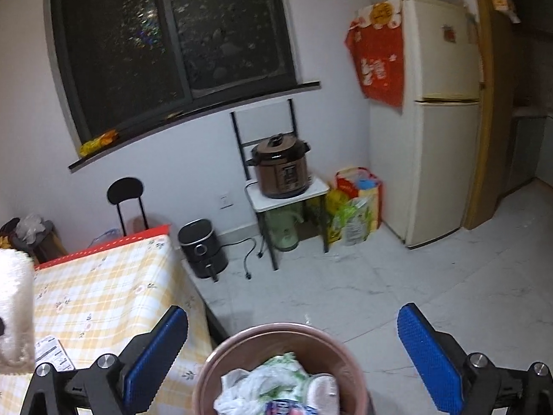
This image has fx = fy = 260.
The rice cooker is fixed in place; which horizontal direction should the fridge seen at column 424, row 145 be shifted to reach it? Left
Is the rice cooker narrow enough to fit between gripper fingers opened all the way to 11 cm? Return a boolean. False
